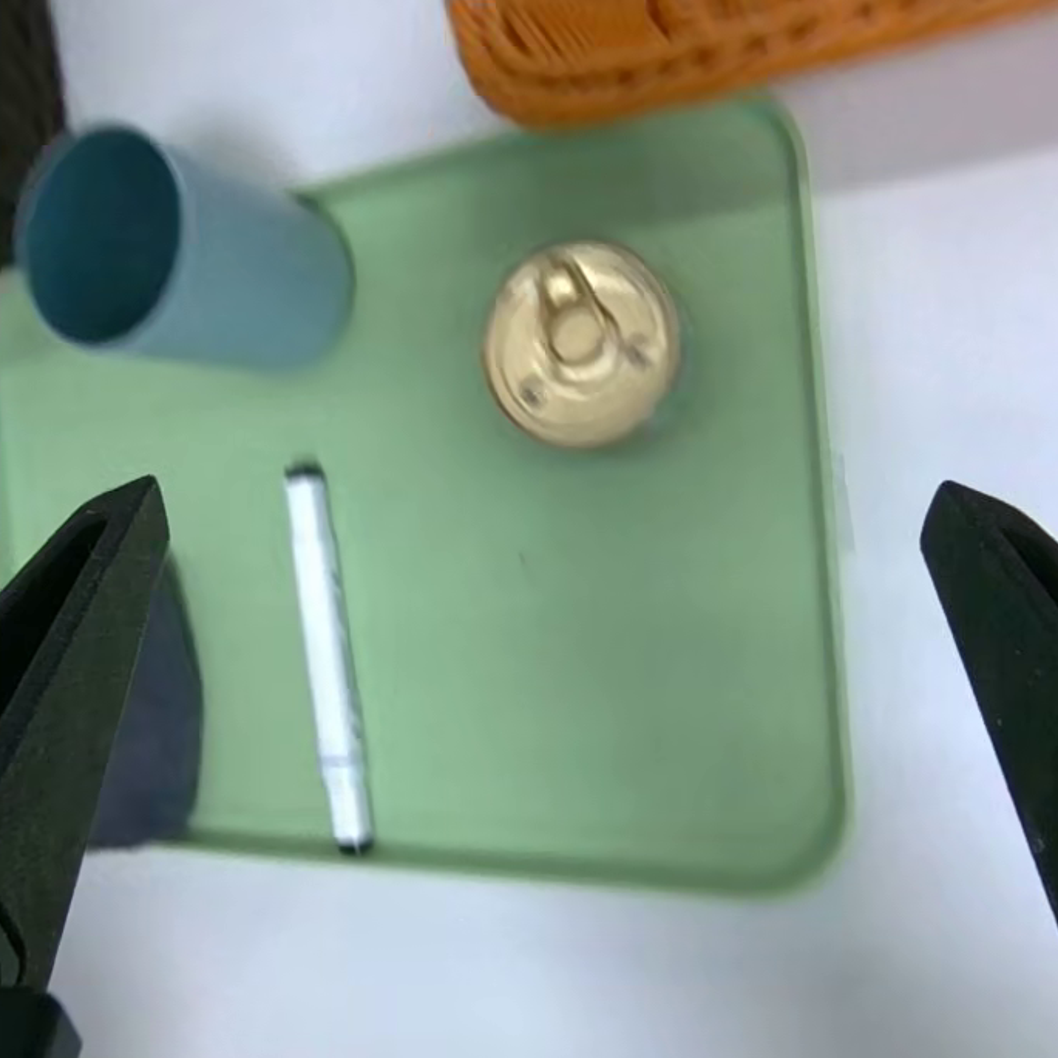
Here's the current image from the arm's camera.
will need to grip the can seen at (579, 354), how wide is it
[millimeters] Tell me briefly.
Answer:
The breadth of the can seen at (579, 354) is about 64 mm.
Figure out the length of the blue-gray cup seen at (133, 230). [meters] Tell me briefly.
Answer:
The object referred to as the blue-gray cup seen at (133, 230) is roughly 0.121 m long.
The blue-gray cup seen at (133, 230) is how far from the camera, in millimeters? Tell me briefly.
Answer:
The blue-gray cup seen at (133, 230) appears at a camera distance of 355 mm.
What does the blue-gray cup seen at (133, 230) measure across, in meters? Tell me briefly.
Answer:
The true width of the blue-gray cup seen at (133, 230) is 0.062 m.
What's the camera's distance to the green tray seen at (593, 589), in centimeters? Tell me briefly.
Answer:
Looking through the camera, the green tray seen at (593, 589) is about 35.9 cm away.
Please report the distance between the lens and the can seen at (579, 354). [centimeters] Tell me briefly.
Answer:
Along the camera's viewing axis, the can seen at (579, 354) is 32.1 cm out.
